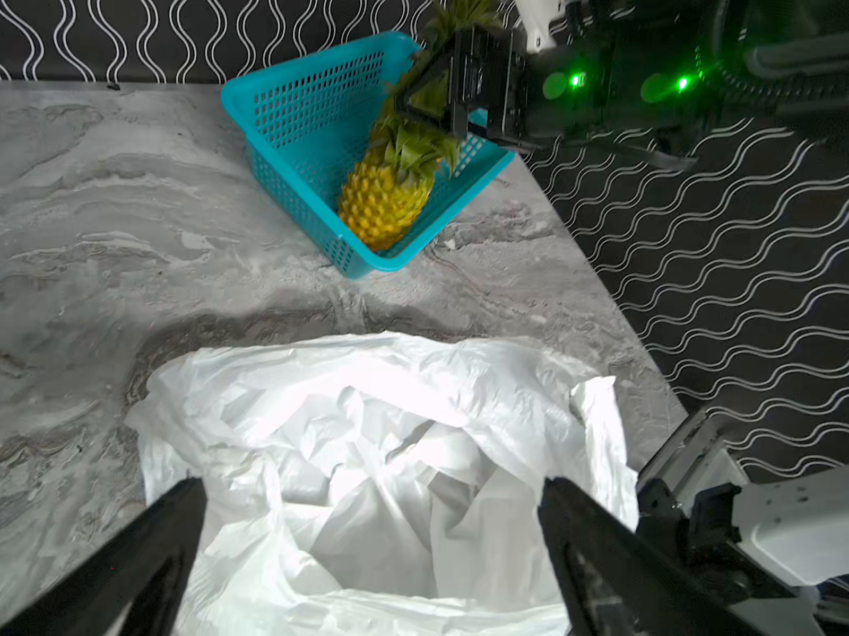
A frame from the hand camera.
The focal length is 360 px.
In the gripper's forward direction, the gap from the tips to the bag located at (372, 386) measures 19.7 cm.
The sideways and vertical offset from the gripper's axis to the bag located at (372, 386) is 0.5 cm left and 12.4 cm down.
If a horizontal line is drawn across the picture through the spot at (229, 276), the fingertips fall below it.
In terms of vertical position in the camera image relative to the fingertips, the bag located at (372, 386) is further up.
